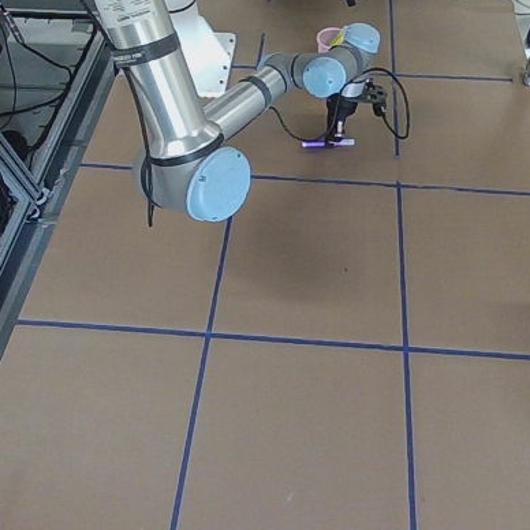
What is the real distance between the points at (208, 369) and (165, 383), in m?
0.083
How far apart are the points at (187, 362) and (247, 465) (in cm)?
22.1
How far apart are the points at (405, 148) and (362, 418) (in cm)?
67.1
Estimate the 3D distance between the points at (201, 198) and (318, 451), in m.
0.516
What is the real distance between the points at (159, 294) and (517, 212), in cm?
83.9
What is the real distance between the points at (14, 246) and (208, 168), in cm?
166.7
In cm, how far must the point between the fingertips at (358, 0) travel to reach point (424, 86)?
30.8
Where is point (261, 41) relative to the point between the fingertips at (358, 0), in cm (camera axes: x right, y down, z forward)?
-28.6, 8.1, 11.9
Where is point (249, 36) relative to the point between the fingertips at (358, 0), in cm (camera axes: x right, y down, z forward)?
-32.5, 6.0, 13.1
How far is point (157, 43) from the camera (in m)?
0.665
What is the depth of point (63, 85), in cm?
246.9
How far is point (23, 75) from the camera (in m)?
2.542
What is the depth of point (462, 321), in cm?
104.2
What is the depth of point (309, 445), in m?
0.909
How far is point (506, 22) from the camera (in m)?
1.619
